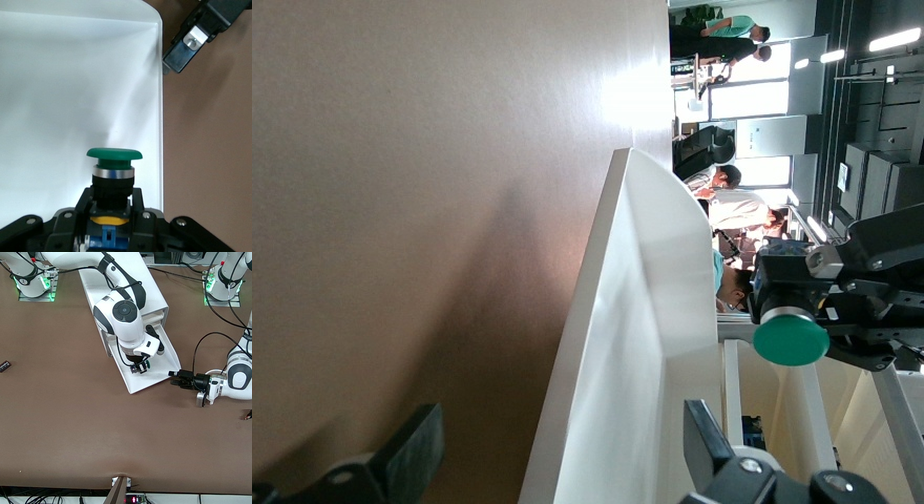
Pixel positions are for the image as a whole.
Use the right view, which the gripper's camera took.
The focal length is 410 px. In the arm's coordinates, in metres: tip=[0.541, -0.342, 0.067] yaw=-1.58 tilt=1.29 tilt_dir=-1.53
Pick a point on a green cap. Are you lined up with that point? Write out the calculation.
Green cap: at (791, 338)
Spot straight below the gripper: (423, 394)
Offset right in the picture ≈ 0.190 m
Offset up in the picture ≈ -0.011 m, ignoring height (the point only appears above the landing spot because of the viewpoint)
Picture right, in the arm's axes = (cos(yaw), sin(yaw)) = (cos(-1.58), sin(-1.58)) = (-0.009, -1.000)
Picture up, in the arm's axes = (-sin(yaw), cos(yaw)) = (1.000, -0.009)
Move = offset right × picture right + offset up × picture up = 0.190 × (-0.009, -1.000) + (-0.011) × (1.000, -0.009) = (-0.013, -0.190) m
Goal = tip + move = (0.541, -0.342) + (-0.013, -0.190) = (0.528, -0.532) m
Distance to move = √((-0.013)² + (-0.190)²) = 0.190 m
Lined up (within 0.02 m)? 0.190 ≥ 0.02, so no
